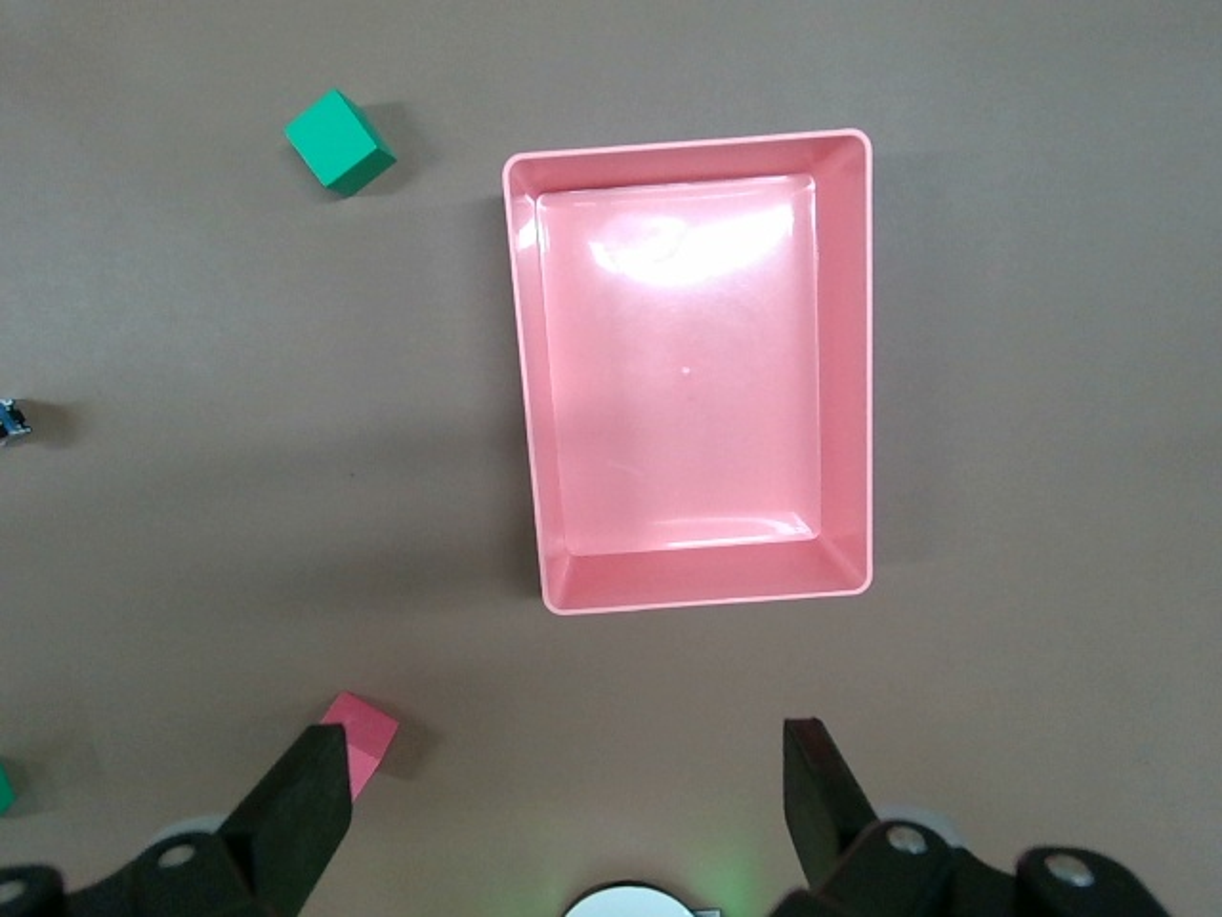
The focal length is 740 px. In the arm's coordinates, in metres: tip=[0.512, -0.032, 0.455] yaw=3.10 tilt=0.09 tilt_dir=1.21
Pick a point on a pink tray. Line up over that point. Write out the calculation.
Pink tray: at (850, 365)
Where the gripper would land: (611, 423)
Offset right in the image ≈ 0.175 m
Offset up in the image ≈ 0.050 m
Image right, in the arm's axes = (cos(yaw), sin(yaw)) = (cos(3.10), sin(3.10)) = (-0.999, 0.042)
Image up, in the arm's axes = (-sin(yaw), cos(yaw)) = (-0.042, -0.999)
Move = offset right * image right + offset up * image up = 0.175 * (-0.999, 0.042) + 0.050 * (-0.042, -0.999) = (-0.177, -0.043) m
New position = tip + move = (0.512, -0.032) + (-0.177, -0.043) = (0.335, -0.075) m
Length of the move = sqrt((-0.177)^2 + (-0.043)^2) = 0.182 m
Lined up before moving (within 0.02 m)? 0.182 >= 0.02, so no
